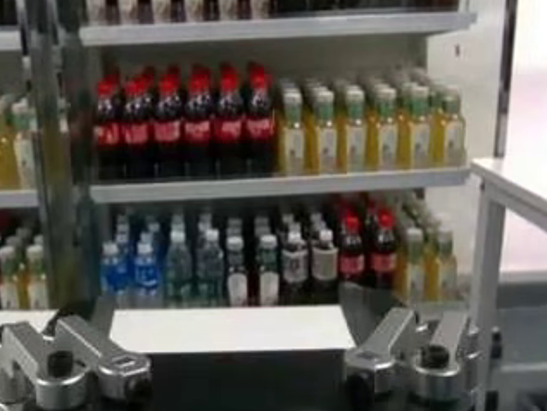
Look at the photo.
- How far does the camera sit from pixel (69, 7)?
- That's 1.15 meters.
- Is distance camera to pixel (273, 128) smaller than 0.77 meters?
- No
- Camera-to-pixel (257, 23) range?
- Around 1.22 meters.
